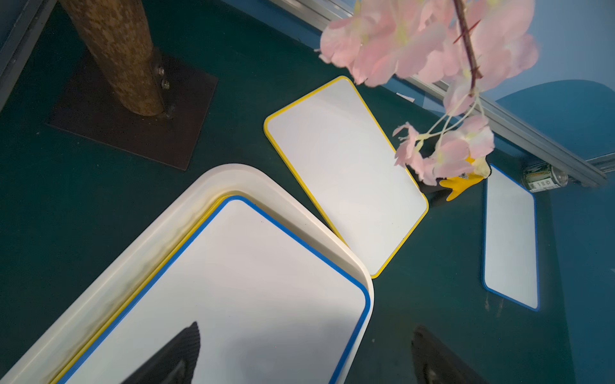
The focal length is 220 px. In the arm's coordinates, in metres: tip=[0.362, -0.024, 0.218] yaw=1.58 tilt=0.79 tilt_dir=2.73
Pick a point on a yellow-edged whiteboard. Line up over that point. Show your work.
Yellow-edged whiteboard: pixel (346, 173)
Going straight down, the gripper lands at: (250, 282)
Error right in the image ≈ 0.158 m
Error up in the image ≈ 0.156 m
Image right, in the arm's axes = (cos(yaw), sin(yaw)) = (cos(1.58), sin(1.58)) = (-0.009, 1.000)
Image up, in the arm's axes = (-sin(yaw), cos(yaw)) = (-1.000, -0.009)
Move = error right × image right + error up × image up = 0.158 × (-0.009, 1.000) + 0.156 × (-1.000, -0.009) = (-0.157, 0.157) m
Goal = tip + move = (0.362, -0.024) + (-0.157, 0.157) = (0.205, 0.133) m
Length of the move = √((-0.157)² + 0.157²) = 0.222 m
Lined up before moving (within 0.02 m)? 0.222 ≥ 0.02, so no
